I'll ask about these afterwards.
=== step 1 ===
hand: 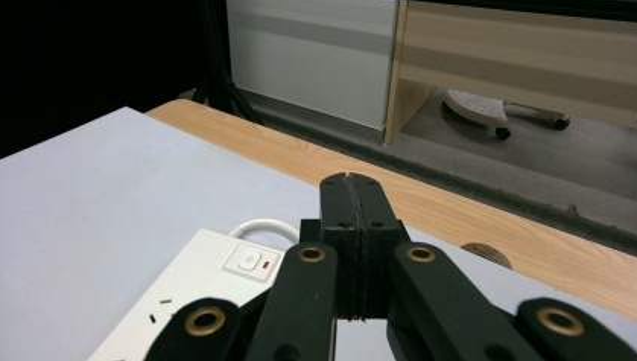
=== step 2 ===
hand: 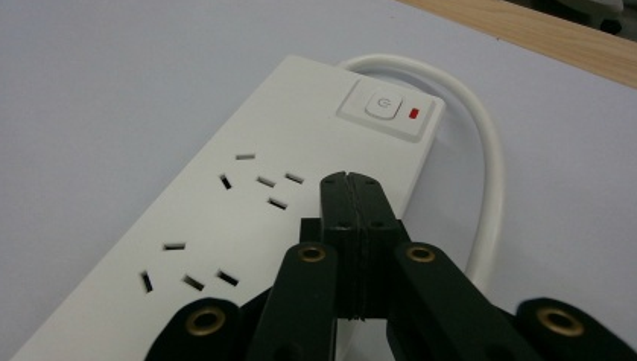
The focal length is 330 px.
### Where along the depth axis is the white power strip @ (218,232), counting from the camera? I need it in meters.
It's roughly 0.12 metres from the lens.

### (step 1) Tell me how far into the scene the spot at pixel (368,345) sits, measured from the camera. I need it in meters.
Roughly 0.23 metres.

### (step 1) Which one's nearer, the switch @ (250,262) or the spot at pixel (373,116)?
The switch @ (250,262) is closer to the camera.

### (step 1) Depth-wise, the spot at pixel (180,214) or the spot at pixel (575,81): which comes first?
That would be the spot at pixel (180,214).

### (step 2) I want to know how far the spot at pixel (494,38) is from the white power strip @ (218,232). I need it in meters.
Best guess: 0.22 metres.

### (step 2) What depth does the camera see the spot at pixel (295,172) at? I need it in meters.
That's 0.13 metres.

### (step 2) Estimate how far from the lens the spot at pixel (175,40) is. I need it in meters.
About 0.23 metres from the camera.

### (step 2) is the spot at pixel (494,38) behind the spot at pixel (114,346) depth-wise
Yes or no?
Yes.

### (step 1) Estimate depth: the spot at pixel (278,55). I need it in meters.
Its depth is about 1.57 metres.

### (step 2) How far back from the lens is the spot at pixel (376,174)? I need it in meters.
Roughly 0.13 metres from the viewpoint.

